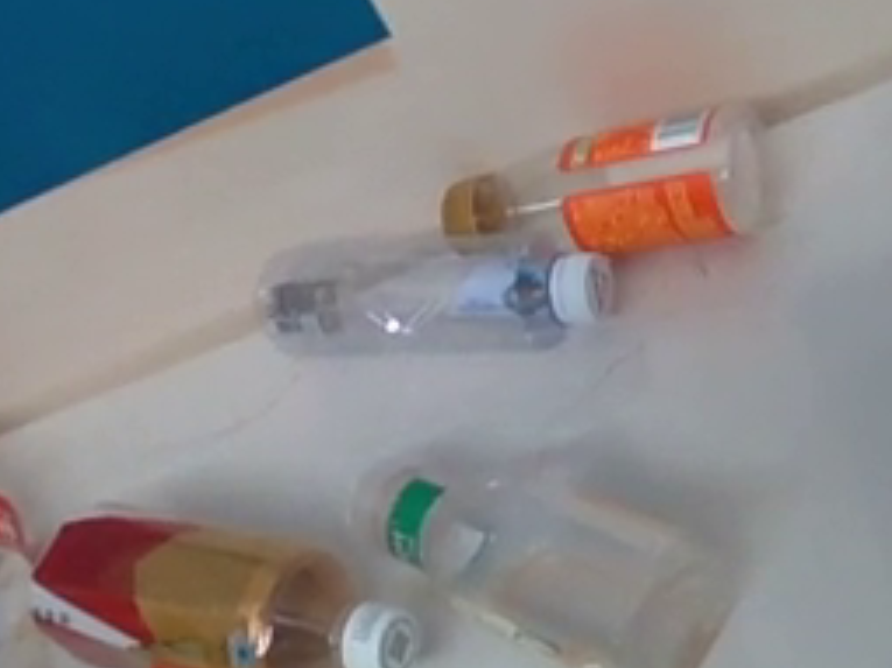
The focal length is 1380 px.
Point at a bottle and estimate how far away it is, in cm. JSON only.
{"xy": [680, 180], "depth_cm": 60.4}
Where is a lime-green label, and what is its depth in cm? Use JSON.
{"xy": [407, 515], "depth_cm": 56.5}
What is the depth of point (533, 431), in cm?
62.7
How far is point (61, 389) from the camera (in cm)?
79.0
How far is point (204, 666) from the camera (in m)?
0.565
